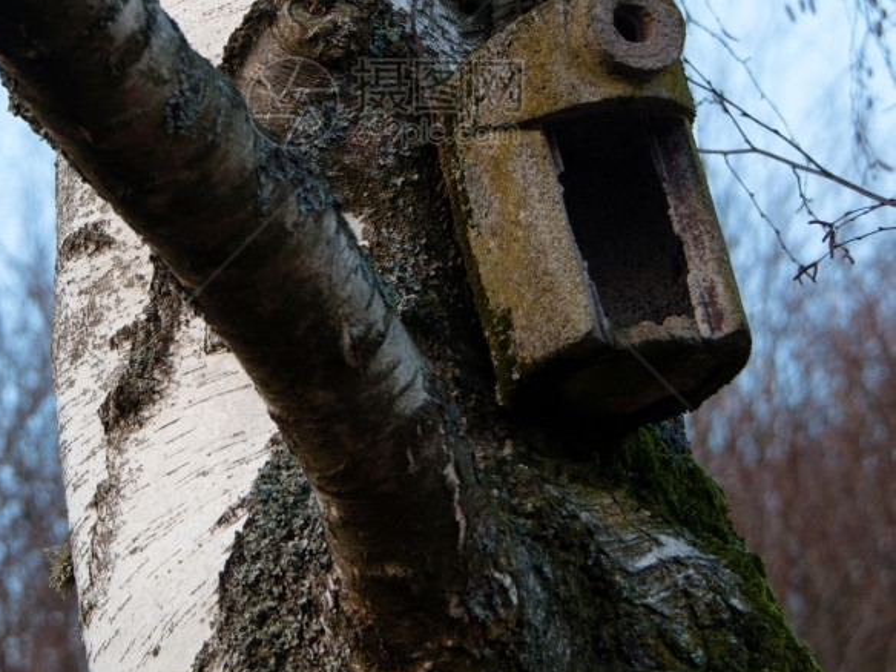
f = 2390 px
is the birdhouse entrance hole near (622, 214) further away than 0.8 meters from cam
Format: JSON
=> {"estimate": true}
Is point (421, 445) further back in the scene than the wooden birdhouse near (592, 212)? Format: JSON
=> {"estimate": false}
What depth would a depth sensor at the camera report for point (303, 336), in meters? Format: JSON
=> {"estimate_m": 1.2}
How far does the camera sit from point (226, 13), in meters? Format: JSON
=> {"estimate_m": 1.5}
what depth is point (105, 431) at
Measure in meters. Format: JSON
=> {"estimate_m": 1.4}
Tell me how far it is between the birdhouse entrance hole near (622, 214) and point (105, 431). Measure in meters. Format: JSON
=> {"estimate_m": 0.3}
